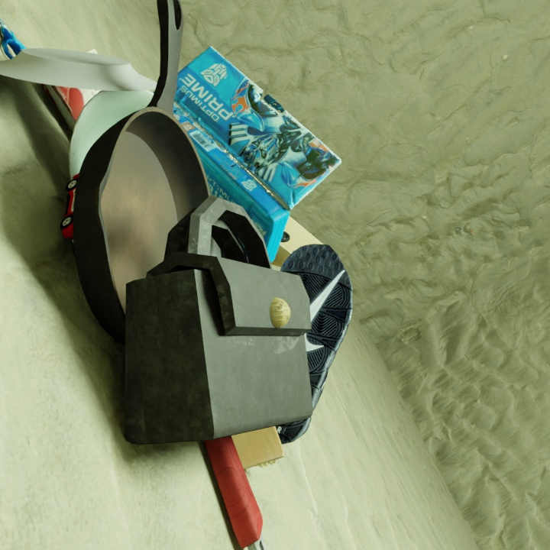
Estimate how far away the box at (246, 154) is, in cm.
82.6
